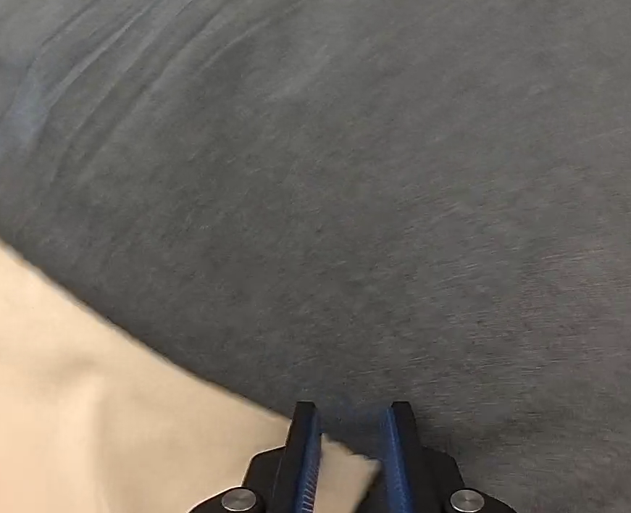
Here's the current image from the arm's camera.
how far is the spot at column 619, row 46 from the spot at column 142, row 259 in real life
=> 170 mm
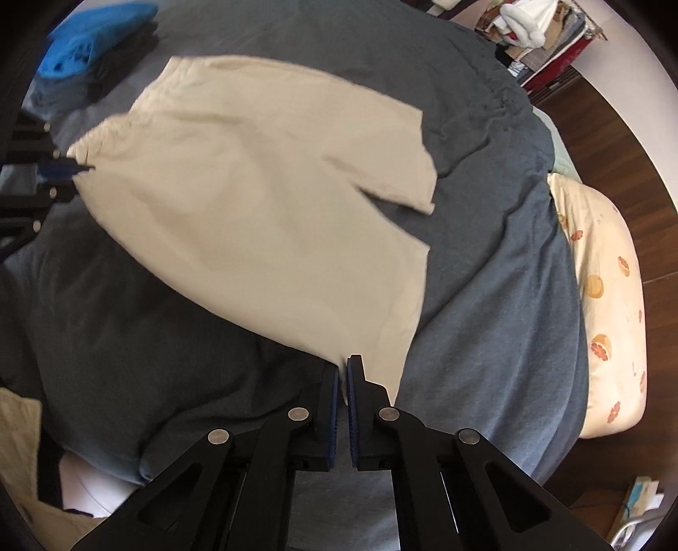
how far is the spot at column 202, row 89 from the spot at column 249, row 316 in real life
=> 262 mm
